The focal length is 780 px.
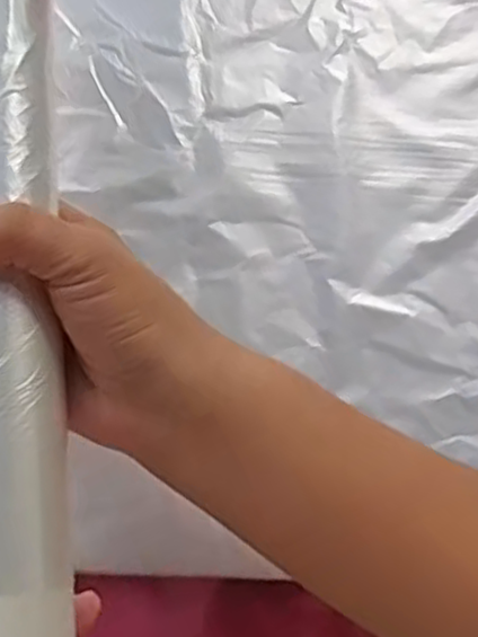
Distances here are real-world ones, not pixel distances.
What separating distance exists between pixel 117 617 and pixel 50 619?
89mm

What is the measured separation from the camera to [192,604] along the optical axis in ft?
1.110

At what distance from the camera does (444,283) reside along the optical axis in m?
0.379

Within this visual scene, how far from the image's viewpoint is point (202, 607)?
0.339m

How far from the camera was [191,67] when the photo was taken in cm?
38.1

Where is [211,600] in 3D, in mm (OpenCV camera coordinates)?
(-13, 113, 340)

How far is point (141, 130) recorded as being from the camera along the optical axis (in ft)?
1.214

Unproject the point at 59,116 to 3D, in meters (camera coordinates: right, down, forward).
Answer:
(-0.087, -0.098, 0.364)

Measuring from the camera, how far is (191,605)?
33.8cm

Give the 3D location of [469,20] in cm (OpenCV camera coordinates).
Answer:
(11.9, -15.5, 41.0)

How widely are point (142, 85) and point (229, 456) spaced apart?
198 mm

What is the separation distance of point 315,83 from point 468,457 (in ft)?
0.610

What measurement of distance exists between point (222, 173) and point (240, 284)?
0.180 ft

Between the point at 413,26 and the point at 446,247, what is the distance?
119 mm

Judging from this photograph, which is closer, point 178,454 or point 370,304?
point 178,454

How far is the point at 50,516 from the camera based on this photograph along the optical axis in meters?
0.251

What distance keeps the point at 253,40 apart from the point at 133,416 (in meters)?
0.219

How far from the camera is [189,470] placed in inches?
10.70

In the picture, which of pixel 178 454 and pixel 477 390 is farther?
pixel 477 390

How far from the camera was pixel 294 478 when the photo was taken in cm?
26.7
